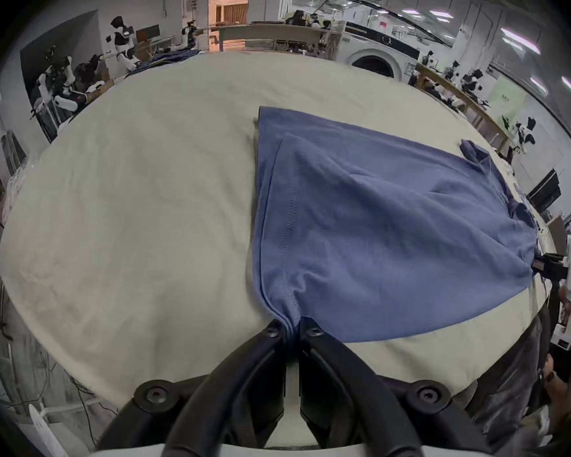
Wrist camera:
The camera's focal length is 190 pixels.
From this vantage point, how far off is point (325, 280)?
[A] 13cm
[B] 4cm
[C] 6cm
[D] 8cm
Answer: [A] 13cm
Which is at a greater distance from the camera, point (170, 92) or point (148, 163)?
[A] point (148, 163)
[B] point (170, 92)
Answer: [B] point (170, 92)
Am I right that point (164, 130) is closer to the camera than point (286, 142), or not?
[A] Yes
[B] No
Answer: [B] No
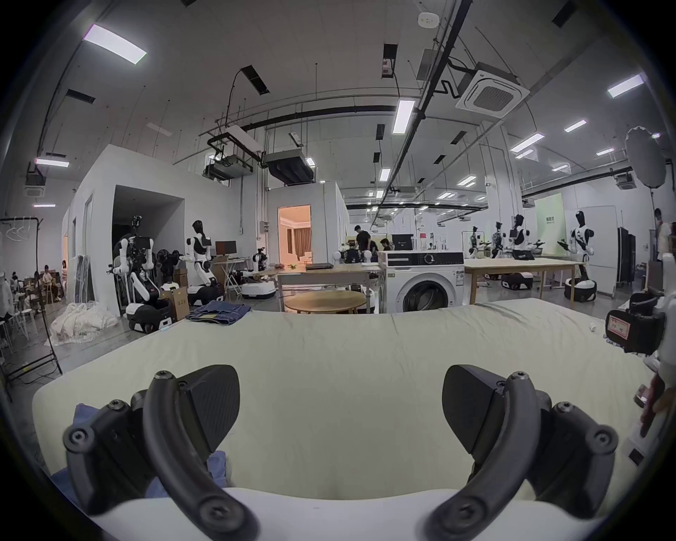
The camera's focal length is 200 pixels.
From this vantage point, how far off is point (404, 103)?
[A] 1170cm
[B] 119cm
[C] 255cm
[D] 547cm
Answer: [C] 255cm
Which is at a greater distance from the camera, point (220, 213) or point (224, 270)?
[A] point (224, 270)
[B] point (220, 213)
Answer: [B] point (220, 213)
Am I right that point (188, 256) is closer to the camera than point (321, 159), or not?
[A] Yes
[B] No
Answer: [A] Yes
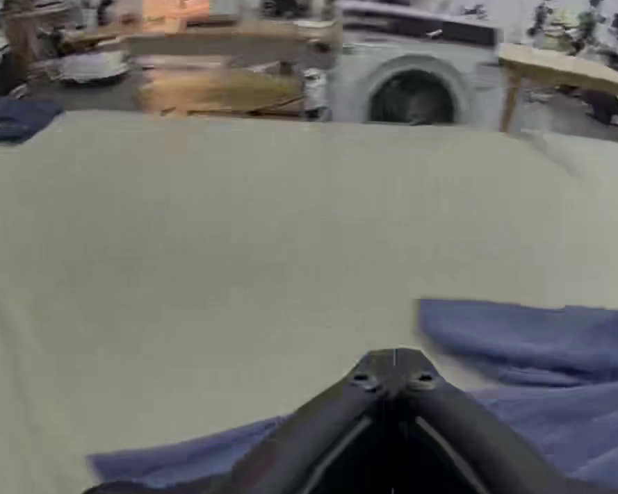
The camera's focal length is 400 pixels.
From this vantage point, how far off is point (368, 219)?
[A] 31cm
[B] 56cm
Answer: [B] 56cm
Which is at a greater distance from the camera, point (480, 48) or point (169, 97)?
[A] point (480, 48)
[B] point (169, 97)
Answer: [B] point (169, 97)
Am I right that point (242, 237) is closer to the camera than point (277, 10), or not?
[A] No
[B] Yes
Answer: [B] Yes
